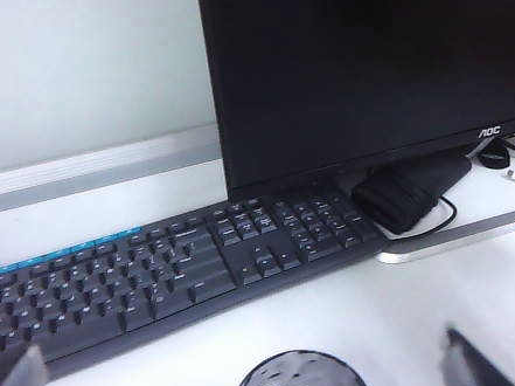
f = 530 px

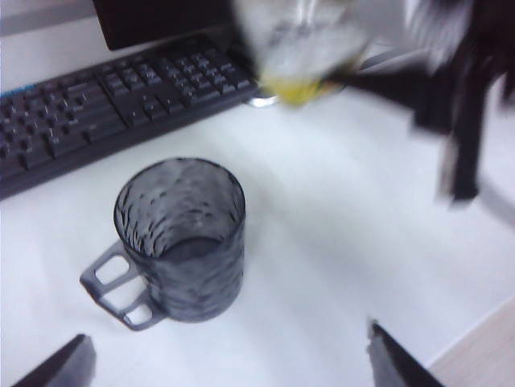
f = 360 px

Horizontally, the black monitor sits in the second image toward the left.
